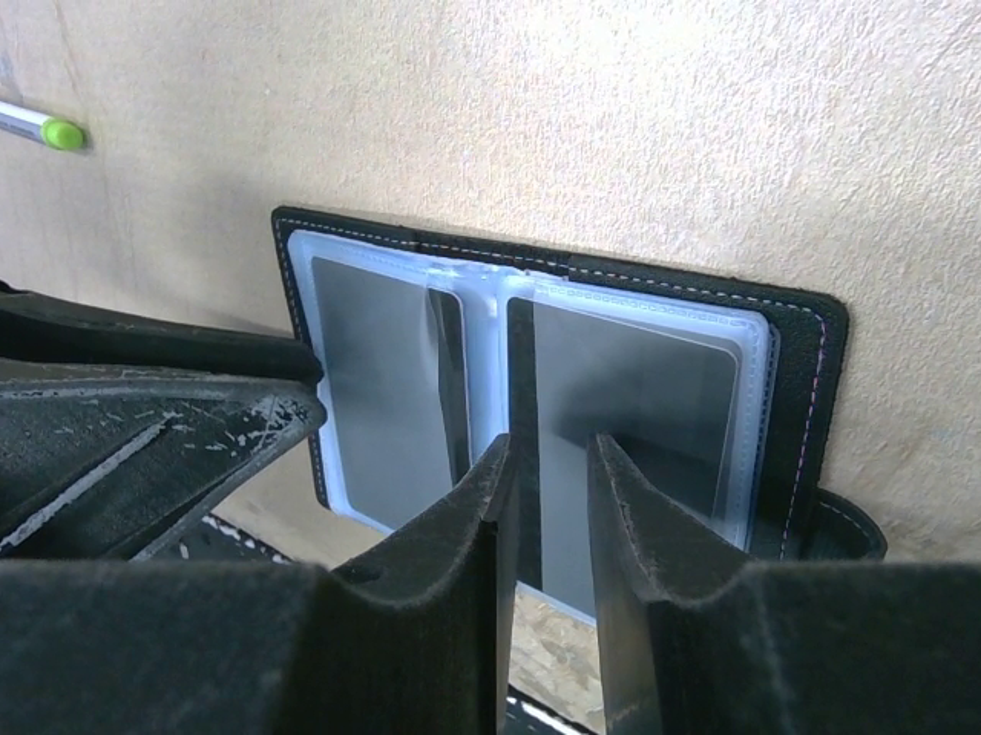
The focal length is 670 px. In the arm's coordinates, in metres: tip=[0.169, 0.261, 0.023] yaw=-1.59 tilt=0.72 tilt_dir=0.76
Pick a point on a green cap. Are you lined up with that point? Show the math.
Green cap: at (63, 137)
Going straight down, the gripper lands at: (572, 431)
Gap right in the image ≈ -0.202 m
Gap up in the image ≈ 0.061 m
Image right, in the arm's axes = (cos(yaw), sin(yaw)) = (cos(-1.59), sin(-1.59)) = (-0.019, -1.000)
Image up, in the arm's axes = (-sin(yaw), cos(yaw)) = (1.000, -0.019)
Move = gap right × image right + gap up × image up = -0.202 × (-0.019, -1.000) + 0.061 × (1.000, -0.019) = (0.065, 0.201) m
New position = tip + move = (0.169, 0.261) + (0.065, 0.201) = (0.234, 0.462) m
Distance to move = √(0.065² + 0.201²) = 0.211 m
Lined up (within 0.02 m)? 0.211 ≥ 0.02, so no
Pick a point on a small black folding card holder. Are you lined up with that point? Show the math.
Small black folding card holder: at (808, 524)
Going straight down, the gripper lands at: (572, 431)
Gap right in the image ≈ 0.054 m
Gap up in the image ≈ -0.009 m
Image right, in the arm's axes = (cos(yaw), sin(yaw)) = (cos(-1.59), sin(-1.59)) = (-0.019, -1.000)
Image up, in the arm's axes = (-sin(yaw), cos(yaw)) = (1.000, -0.019)
Move = gap right × image right + gap up × image up = 0.054 × (-0.019, -1.000) + (-0.009) × (1.000, -0.019) = (-0.010, -0.054) m
New position = tip + move = (0.169, 0.261) + (-0.010, -0.054) = (0.159, 0.207) m
Distance to move = √((-0.010)² + (-0.054)²) = 0.055 m
Lined up (within 0.02 m)? 0.055 ≥ 0.02, so no
